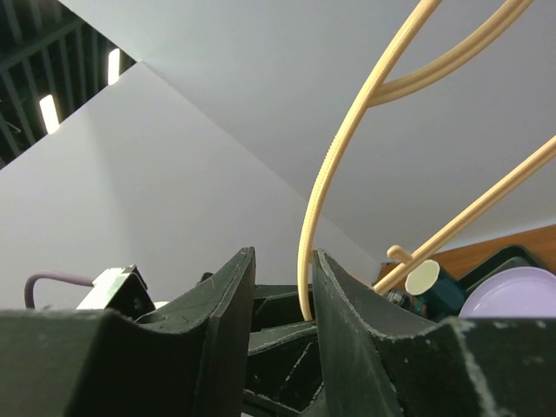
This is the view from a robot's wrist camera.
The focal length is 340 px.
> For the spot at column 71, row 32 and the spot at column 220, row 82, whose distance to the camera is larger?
the spot at column 71, row 32
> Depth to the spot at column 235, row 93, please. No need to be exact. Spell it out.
eighty-three centimetres
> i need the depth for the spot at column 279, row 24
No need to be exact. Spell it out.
sixty-four centimetres
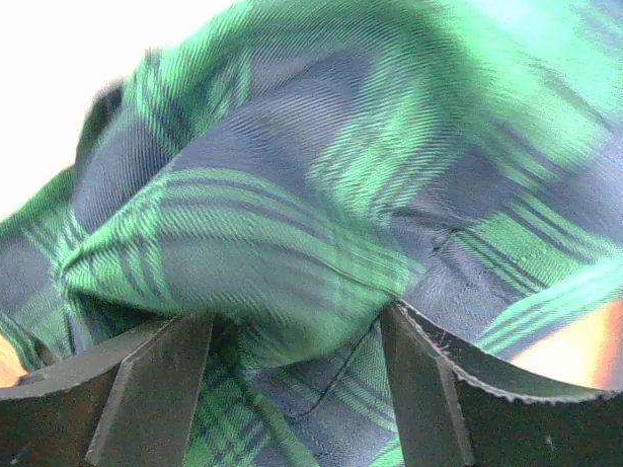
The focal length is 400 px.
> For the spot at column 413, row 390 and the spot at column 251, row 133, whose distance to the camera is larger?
the spot at column 251, row 133
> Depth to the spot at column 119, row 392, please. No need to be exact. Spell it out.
eight centimetres
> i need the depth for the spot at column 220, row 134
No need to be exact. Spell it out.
twelve centimetres
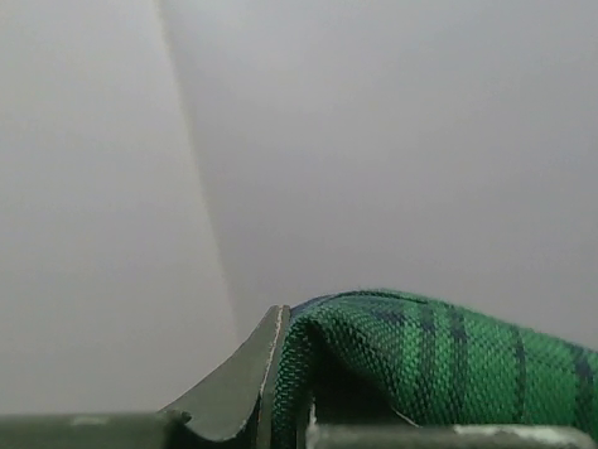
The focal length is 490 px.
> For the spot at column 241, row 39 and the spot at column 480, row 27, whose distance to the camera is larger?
the spot at column 241, row 39
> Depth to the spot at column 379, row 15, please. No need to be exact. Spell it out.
fifty-seven centimetres
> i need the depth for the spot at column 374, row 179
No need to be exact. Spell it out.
sixty-five centimetres
